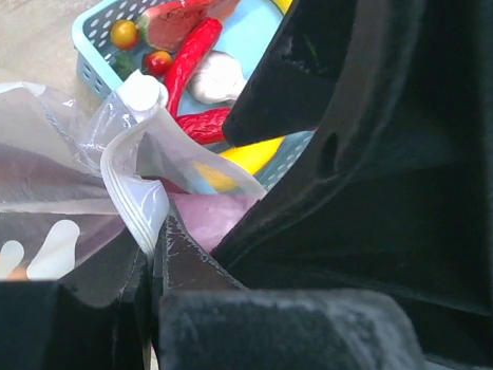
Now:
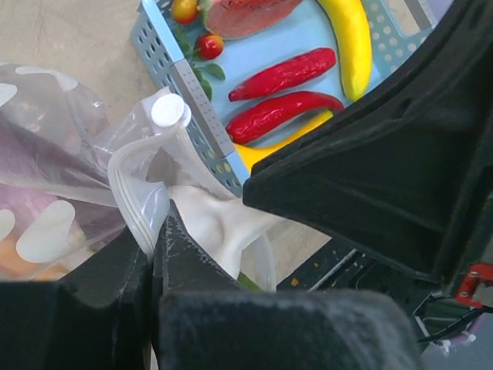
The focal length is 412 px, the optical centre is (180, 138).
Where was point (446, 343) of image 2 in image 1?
hidden
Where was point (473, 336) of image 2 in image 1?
hidden
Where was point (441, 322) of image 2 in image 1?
hidden
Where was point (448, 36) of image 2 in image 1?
moved
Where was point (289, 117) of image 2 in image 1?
hidden
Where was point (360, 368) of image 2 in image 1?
on the gripper
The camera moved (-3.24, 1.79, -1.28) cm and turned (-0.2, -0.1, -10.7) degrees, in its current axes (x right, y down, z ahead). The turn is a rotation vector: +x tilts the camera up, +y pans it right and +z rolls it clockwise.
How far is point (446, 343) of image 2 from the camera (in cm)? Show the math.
Match in image 1: hidden, so can't triangulate
Depth by eye ≈ 44.8 cm
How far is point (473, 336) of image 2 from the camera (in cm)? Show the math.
Match in image 1: hidden, so can't triangulate
Depth by eye ≈ 45.9 cm
